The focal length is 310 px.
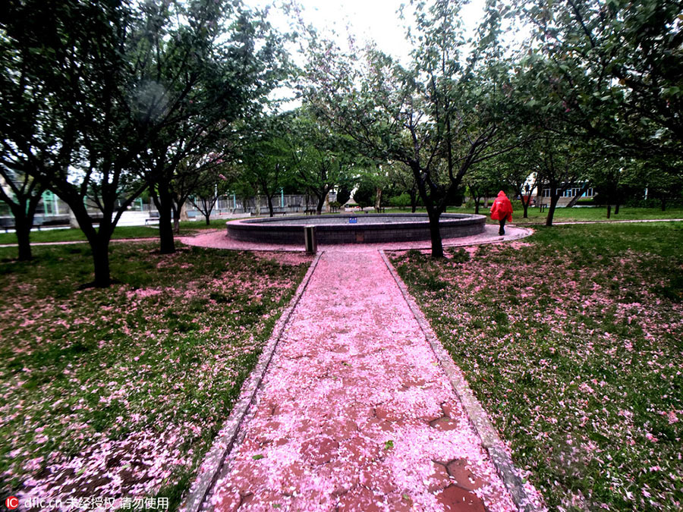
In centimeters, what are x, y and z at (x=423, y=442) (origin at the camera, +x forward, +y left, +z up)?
(258, -69, -156)

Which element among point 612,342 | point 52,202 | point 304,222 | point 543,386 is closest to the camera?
point 543,386

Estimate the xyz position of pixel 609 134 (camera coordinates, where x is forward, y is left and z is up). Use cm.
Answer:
(590, -512, 233)

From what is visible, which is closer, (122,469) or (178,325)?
(122,469)

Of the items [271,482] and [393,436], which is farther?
[393,436]

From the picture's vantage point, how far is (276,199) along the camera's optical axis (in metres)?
47.2

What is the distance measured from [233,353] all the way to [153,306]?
298cm

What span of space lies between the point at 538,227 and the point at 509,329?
628 inches

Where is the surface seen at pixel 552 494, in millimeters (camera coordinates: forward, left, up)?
(2080, -1421, -1608)

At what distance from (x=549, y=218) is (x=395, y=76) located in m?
15.1

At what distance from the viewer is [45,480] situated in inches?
88.7

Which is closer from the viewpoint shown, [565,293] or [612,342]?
[612,342]

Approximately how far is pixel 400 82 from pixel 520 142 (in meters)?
3.79

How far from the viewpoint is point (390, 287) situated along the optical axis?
6969mm

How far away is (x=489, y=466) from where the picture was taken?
7.72 ft

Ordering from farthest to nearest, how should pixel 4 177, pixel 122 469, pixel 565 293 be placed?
pixel 4 177 → pixel 565 293 → pixel 122 469

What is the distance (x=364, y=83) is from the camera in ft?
28.0

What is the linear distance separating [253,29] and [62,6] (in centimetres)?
343

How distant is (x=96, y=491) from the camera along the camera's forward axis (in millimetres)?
2176

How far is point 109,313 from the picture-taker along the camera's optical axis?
18.5 ft

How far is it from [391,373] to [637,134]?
7.66 metres

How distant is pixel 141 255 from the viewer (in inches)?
461

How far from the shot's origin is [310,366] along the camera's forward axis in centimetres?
380
